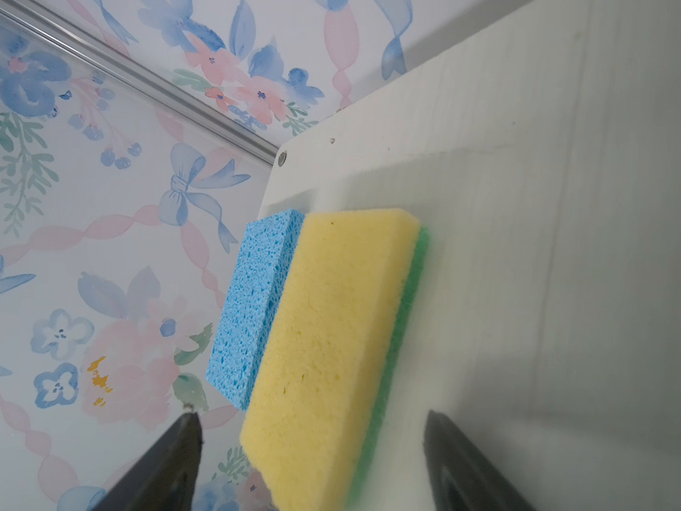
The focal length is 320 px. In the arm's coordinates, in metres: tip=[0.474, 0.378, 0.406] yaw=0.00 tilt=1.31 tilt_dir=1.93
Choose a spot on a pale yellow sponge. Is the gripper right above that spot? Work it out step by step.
Pale yellow sponge: at (328, 345)
Spot straight below the gripper: (392, 443)
Error right in the picture ≈ -0.011 m
Error up in the picture ≈ 0.033 m
Picture right, in the arm's axes = (cos(yaw), sin(yaw)) = (cos(0.00), sin(0.00)) = (1.000, 0.000)
Picture up, in the arm's axes = (-sin(yaw), cos(yaw)) = (0.000, 1.000)
Move = error right × picture right + error up × picture up = -0.011 × (1.000, 0.000) + 0.033 × (0.000, 1.000) = (-0.011, 0.033) m
New position = tip + move = (0.474, 0.378) + (-0.011, 0.033) = (0.463, 0.411) m
Distance to move = √((-0.011)² + 0.033²) = 0.035 m
Lined up (within 0.02 m)? 0.035 ≥ 0.02, so no
